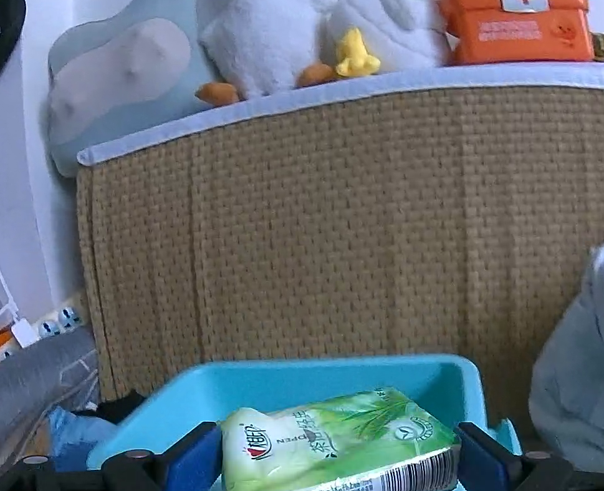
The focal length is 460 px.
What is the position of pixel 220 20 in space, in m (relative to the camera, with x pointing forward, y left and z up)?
(0.640, 0.125, 0.343)

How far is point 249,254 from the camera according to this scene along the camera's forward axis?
57.0cm

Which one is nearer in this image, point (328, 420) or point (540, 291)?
point (328, 420)

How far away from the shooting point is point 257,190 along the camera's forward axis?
0.56 meters

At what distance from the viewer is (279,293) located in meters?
0.56

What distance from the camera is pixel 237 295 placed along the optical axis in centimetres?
57.6

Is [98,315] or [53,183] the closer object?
[98,315]

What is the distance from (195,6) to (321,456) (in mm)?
776

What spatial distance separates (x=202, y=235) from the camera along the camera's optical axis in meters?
0.58

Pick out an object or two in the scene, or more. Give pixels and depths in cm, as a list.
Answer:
- blue bin (274, 388): 38.8 cm

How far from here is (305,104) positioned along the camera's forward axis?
1.772ft

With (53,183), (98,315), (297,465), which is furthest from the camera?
(53,183)

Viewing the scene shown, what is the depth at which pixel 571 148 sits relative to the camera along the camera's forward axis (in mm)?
470

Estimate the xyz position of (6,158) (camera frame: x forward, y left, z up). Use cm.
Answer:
(69.5, 52.1, 17.5)

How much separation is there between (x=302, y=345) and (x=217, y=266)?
0.14 meters

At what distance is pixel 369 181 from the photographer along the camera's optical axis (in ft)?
1.74

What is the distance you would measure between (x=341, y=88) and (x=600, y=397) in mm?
429

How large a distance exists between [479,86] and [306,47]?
249 millimetres
